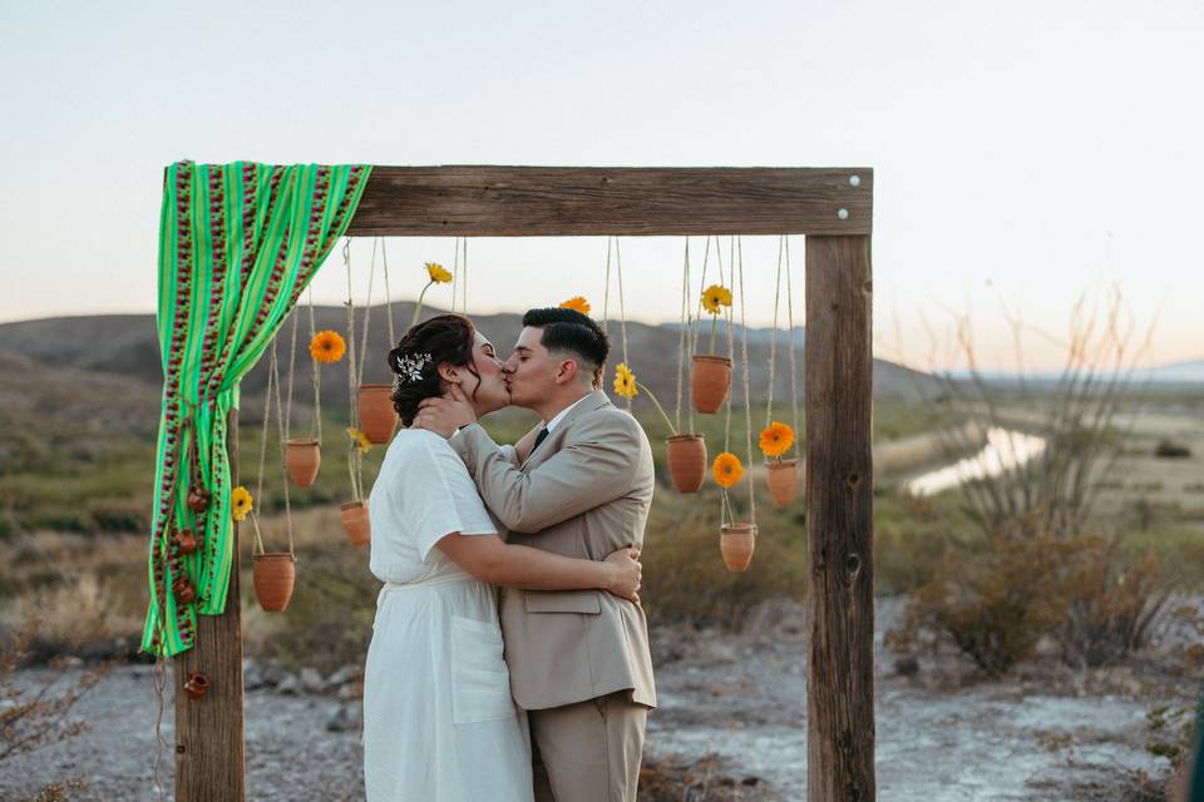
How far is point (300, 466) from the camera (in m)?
3.79
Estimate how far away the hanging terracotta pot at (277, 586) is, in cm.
381.4
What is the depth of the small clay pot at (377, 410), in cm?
361.5
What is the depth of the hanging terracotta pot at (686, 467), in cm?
374.2
